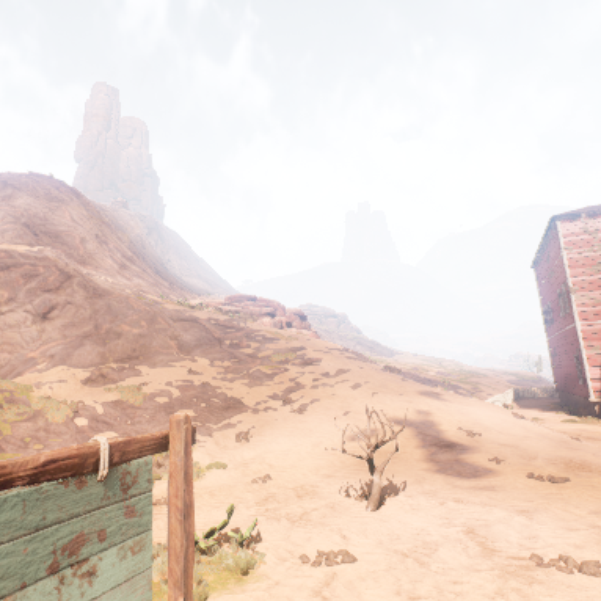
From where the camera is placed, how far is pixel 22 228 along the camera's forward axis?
1394 inches

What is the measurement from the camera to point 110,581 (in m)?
3.07

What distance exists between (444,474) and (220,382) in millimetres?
10864

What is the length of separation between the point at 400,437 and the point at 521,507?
615cm

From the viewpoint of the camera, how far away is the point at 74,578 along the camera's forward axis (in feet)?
9.20

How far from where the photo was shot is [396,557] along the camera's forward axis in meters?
7.85

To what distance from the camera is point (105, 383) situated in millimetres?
20512

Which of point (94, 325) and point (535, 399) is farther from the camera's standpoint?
point (535, 399)

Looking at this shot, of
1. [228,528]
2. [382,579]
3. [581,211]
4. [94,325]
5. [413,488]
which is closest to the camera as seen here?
[382,579]

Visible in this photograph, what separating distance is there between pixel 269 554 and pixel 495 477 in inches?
283

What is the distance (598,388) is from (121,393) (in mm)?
24662

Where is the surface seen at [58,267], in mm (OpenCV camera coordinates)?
(-13692, -1859, 26688)

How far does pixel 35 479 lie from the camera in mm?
2574

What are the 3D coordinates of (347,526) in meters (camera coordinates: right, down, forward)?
(0.73, 3.88, 9.33)

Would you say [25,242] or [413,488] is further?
[25,242]

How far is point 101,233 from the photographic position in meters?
43.4

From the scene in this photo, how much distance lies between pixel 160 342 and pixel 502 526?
17948mm

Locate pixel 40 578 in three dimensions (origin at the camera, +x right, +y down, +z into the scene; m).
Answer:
(-1.35, 1.42, 2.58)

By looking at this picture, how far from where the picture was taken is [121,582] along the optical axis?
316 centimetres

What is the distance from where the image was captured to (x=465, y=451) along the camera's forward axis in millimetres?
15299

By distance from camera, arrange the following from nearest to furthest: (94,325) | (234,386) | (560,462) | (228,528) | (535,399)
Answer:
(228,528)
(560,462)
(234,386)
(94,325)
(535,399)

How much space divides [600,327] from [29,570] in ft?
105

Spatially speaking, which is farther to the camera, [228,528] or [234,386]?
[234,386]
